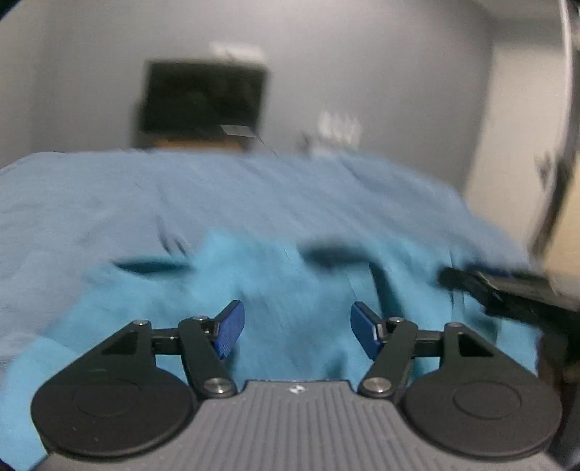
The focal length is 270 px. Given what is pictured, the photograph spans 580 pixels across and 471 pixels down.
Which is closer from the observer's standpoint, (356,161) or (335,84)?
(356,161)

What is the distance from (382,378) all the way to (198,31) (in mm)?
2035

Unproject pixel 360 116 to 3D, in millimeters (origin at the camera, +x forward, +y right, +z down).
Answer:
(1852, 536, -999)

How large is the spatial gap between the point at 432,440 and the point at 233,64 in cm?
180.3

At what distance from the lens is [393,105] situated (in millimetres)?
1857

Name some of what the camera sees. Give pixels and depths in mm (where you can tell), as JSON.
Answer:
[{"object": "bright turquoise garment", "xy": [283, 290]}, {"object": "bed", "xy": [108, 202], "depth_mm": 442}]

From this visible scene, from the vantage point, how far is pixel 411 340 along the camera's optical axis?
0.278 ft

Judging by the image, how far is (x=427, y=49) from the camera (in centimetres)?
164.0

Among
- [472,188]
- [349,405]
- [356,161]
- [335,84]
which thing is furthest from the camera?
[472,188]

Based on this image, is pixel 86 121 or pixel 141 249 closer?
pixel 141 249

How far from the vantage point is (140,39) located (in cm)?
120.9

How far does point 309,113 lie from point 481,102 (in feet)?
6.427

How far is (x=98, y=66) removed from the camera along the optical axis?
1204mm

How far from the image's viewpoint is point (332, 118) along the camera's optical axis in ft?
5.966

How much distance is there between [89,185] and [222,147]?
116.1cm

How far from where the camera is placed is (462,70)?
1.776 m

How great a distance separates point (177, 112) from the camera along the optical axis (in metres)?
1.438

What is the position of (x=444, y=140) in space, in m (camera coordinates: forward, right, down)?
(2.111, 1.459, -1.004)
